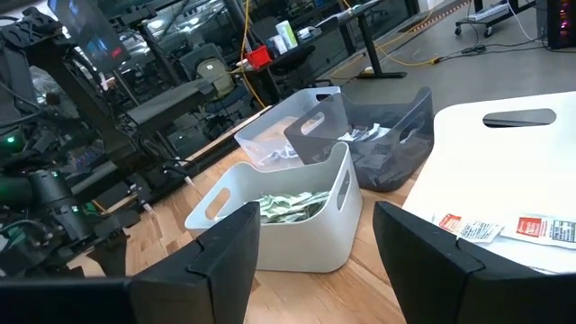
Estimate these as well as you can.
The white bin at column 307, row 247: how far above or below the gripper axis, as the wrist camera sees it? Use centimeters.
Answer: Down 12.5 centimetres
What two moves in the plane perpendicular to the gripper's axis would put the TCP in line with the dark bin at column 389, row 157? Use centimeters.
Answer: Right 11.2 centimetres, then down 6.9 centimetres
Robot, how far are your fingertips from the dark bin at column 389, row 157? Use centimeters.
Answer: 28.9 centimetres
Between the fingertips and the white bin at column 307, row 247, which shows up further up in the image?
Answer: The fingertips
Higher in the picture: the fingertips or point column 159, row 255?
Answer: The fingertips
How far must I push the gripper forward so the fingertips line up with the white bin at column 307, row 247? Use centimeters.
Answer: 14.7 centimetres
